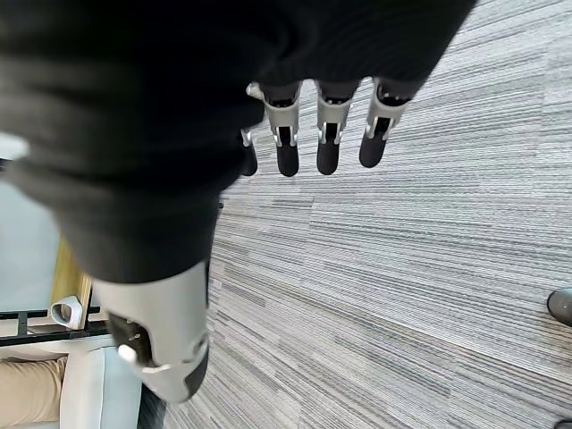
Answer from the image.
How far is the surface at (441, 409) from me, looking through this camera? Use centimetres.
59.0
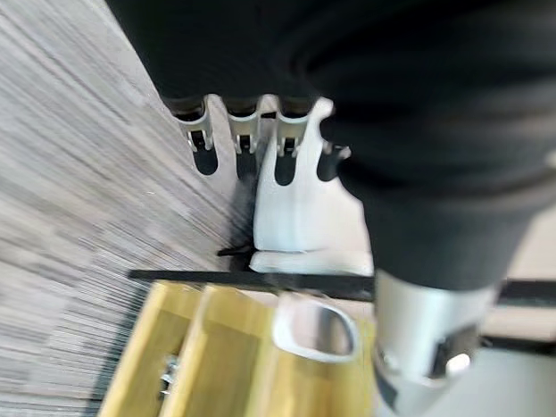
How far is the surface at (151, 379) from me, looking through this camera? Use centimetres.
62.0
